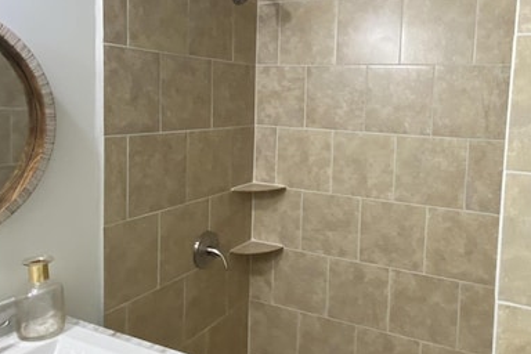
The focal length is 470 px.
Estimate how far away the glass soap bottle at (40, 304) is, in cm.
124.8
